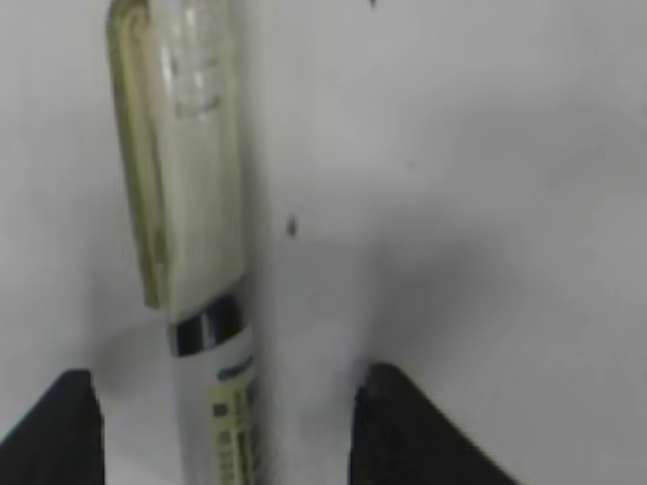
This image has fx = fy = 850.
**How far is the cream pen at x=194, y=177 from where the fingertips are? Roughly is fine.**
That's about 3 centimetres.

